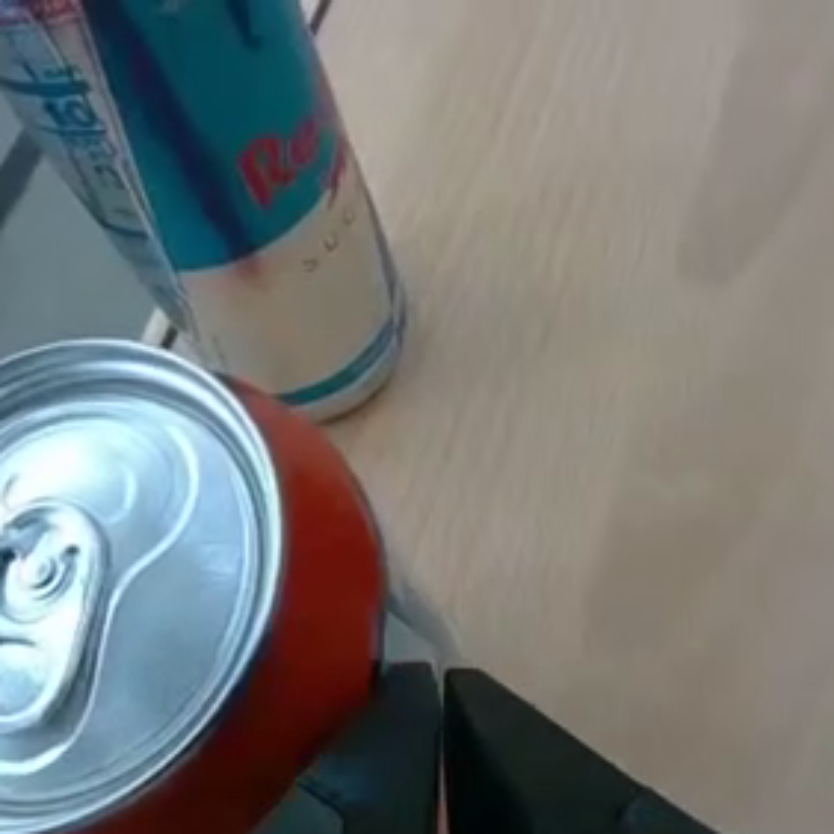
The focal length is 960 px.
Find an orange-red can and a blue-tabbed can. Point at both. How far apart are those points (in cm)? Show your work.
Orange-red can: at (102, 590), depth ≈ 9.8 cm
Blue-tabbed can: at (170, 87), depth ≈ 14.8 cm
Difference in the image plane ≈ 7.5 cm
Depth difference = 14.8 - 9.8 = 5.0 cm
Total distance = sqrt(difference in the image plane^2 + depth difference^2) = sqrt(7.5^2 + 5.0^2) = 9.0 cm
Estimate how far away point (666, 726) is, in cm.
19.4
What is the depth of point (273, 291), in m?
0.193
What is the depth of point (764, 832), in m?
0.182
